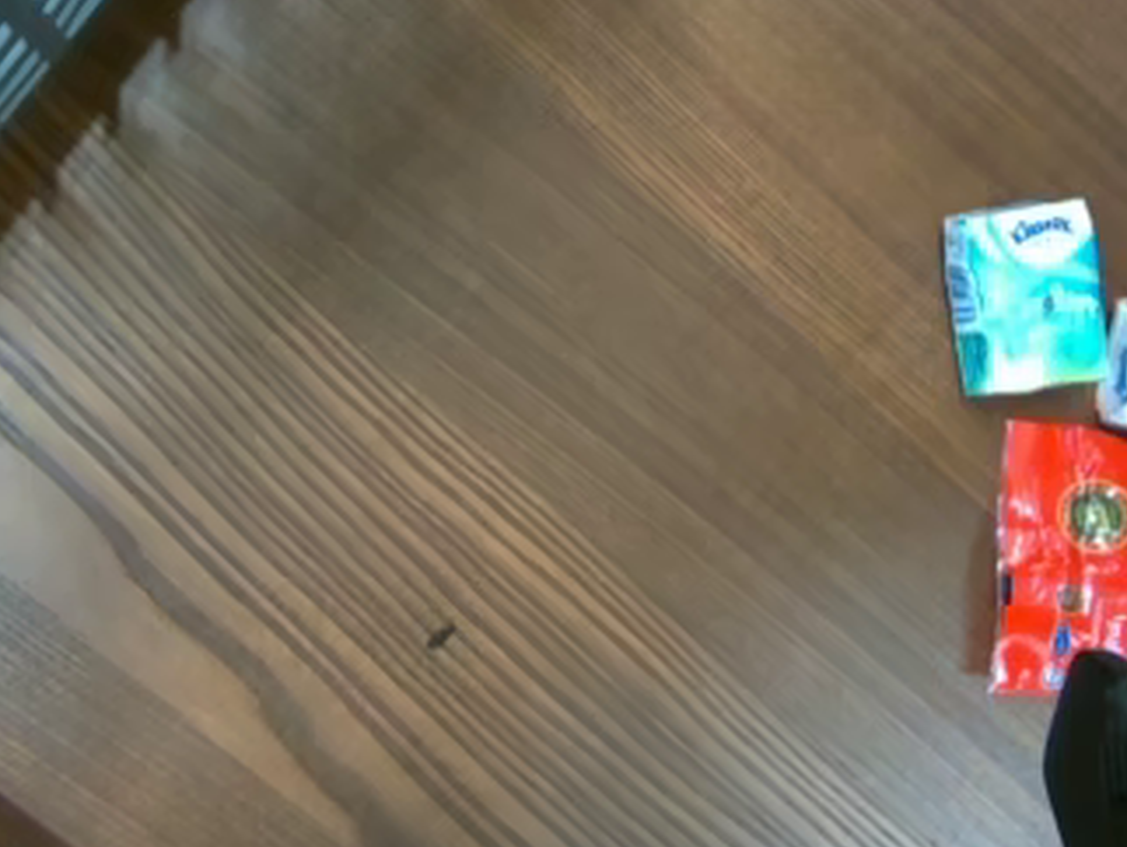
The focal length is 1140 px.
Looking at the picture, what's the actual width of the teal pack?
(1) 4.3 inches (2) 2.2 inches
(2) 2.2 inches
